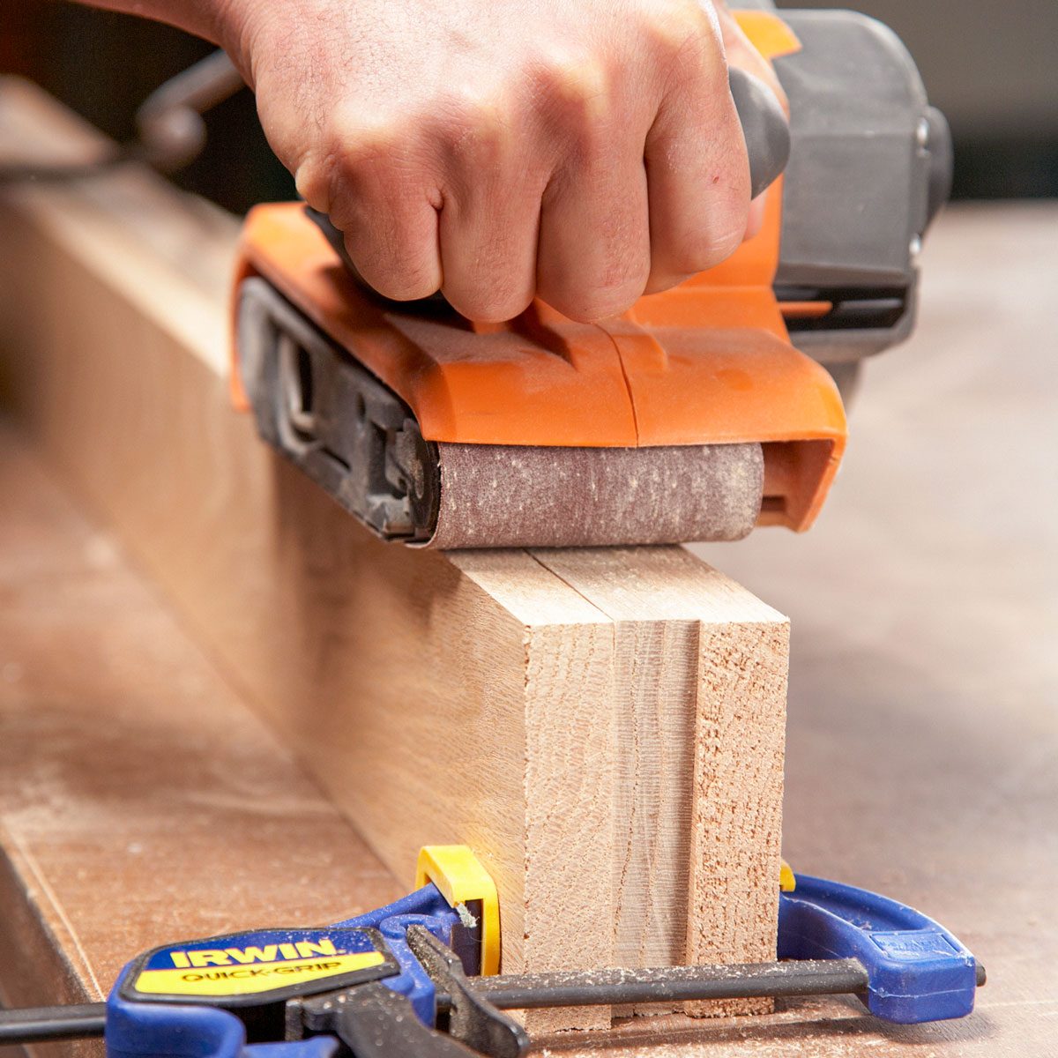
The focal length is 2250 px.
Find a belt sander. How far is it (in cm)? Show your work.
Location: (635, 375)
Opposite edges: (301, 465), (947, 189)
Size in the image = sqrt((947 - 301)**2 + (465 - 189)**2) = 702 px
Physical size ~ 18.4 cm
Depth = focal length * physical size / size in the image = 2250 * 18.4 / 702 = 59.0 cm
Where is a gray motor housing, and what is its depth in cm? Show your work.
Location: (855, 182)
Opposite edges: (855, 14), (855, 360)
Size in the image = 360 - 14 = 346 px
Physical size ~ 9.7 cm
Depth = focal length * physical size / size in the image = 2250 * 9.7 / 346 = 63.1 cm
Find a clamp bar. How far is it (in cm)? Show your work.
Location: (673, 984)
Opposite edges: (438, 996), (867, 974)
Size in the image = sqrt((867 - 438)**2 + (996 - 974)**2) = 430 px
Physical size ~ 9.7 cm
Depth = focal length * physical size / size in the image = 2250 * 9.7 / 430 = 50.8 cm
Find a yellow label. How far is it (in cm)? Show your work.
Location: (248, 973)
Opposite edges: (133, 986), (381, 961)
Size in the image = sqrt((381 - 133)**2 + (986 - 961)**2) = 249 px
Physical size ~ 5.4 cm
Depth = focal length * physical size / size in the image = 2250 * 5.4 / 249 = 48.8 cm
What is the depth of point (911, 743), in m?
0.722
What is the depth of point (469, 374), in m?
0.556
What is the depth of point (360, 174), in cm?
50.9
